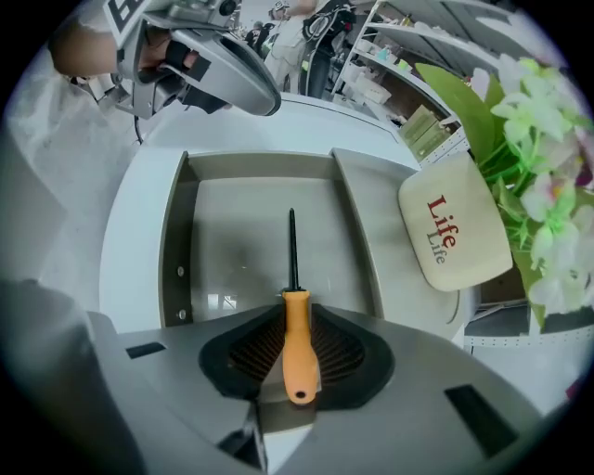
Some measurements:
> Estimate depth: the spot at (302, 239). Measure in inches. Roughly is fine. Write numbers in words.
five inches
> Depth of the container located at (177, 243) from the viewer? Measure in inches. Roughly is fine. Write numbers in words.
three inches
> What depth does the camera see the spot at (288, 272) at? Measure in inches. Roughly is fine. Write numbers in words.
five inches
